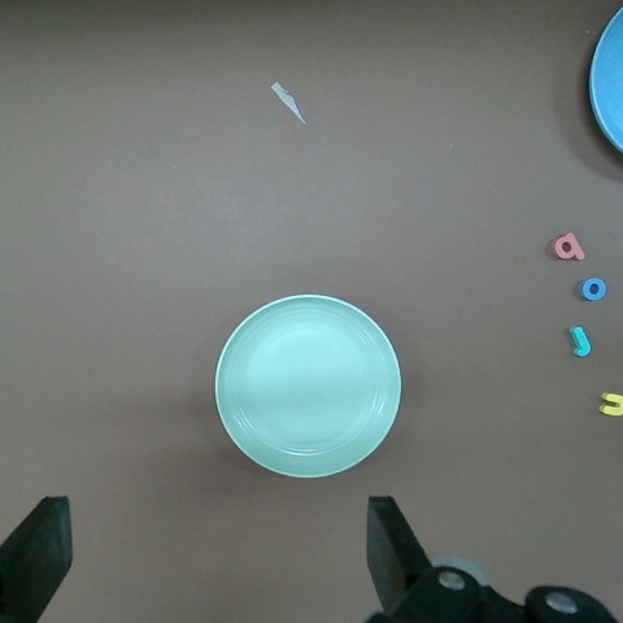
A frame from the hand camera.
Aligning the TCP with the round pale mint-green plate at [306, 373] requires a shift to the right.
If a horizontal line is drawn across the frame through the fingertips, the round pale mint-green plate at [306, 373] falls above it.
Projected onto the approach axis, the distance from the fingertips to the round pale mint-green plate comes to 390 mm.
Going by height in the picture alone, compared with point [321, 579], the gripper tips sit higher.
